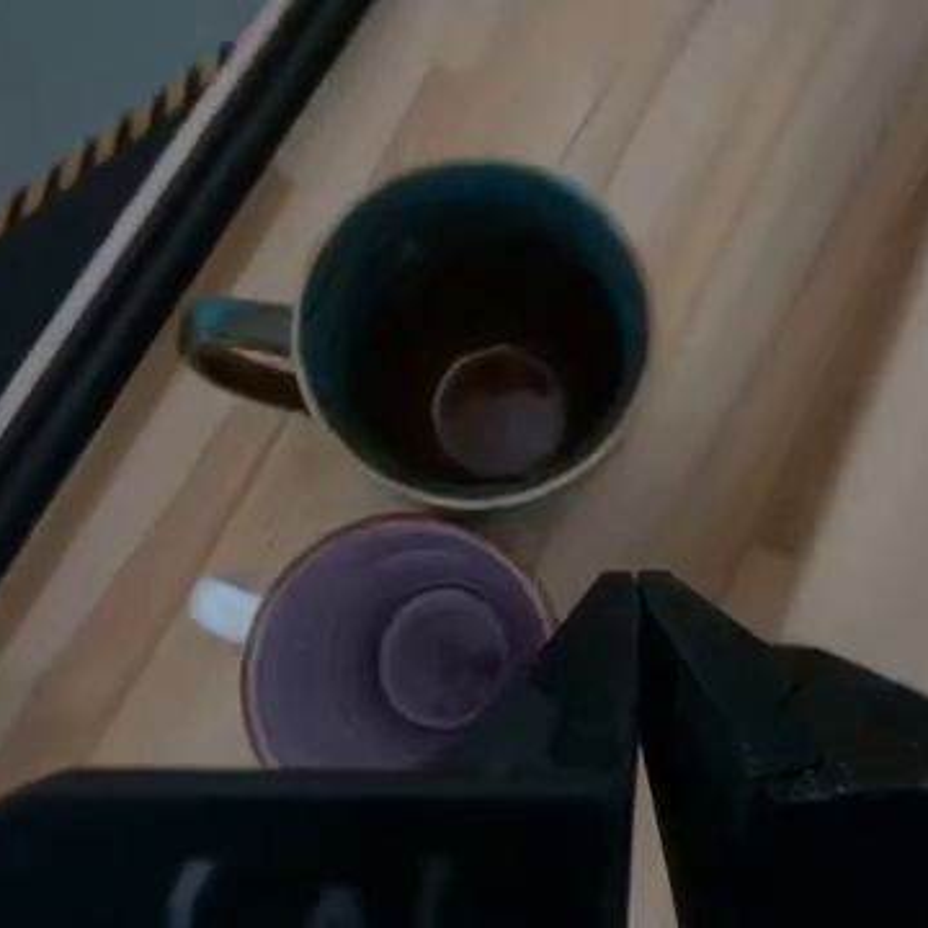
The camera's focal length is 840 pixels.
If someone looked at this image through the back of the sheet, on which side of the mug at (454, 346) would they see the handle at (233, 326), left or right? right
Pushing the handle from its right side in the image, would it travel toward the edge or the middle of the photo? the edge
